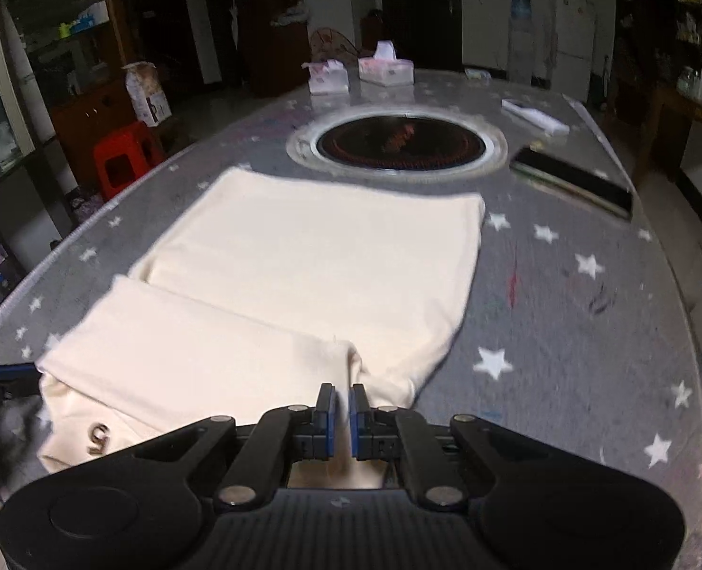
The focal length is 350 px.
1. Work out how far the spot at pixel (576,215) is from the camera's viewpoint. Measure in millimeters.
about 311 millimeters
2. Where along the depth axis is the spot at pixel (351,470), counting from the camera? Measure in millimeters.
about 132 millimeters
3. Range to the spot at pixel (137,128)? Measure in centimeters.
about 157.8 centimeters
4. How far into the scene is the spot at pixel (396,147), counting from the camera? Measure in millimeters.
about 446 millimeters
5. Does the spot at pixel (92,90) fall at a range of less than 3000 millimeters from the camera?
yes
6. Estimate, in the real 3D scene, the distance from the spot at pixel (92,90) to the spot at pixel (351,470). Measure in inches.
about 96.2 inches
